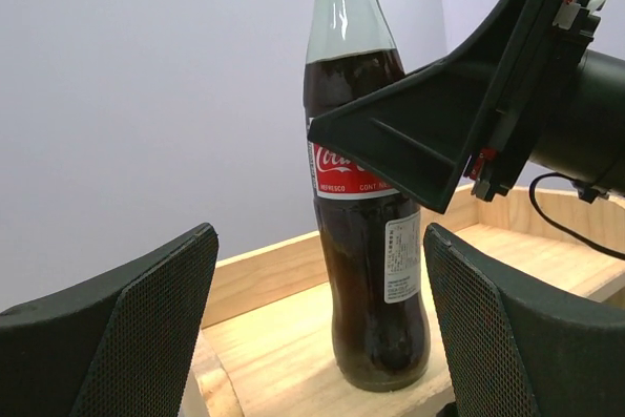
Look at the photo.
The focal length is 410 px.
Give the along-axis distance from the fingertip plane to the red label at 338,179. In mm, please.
Roughly 58 millimetres

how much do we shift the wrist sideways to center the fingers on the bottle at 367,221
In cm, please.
Right by 2.3 centimetres

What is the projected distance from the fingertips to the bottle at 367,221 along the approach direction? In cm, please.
Roughly 4.3 centimetres

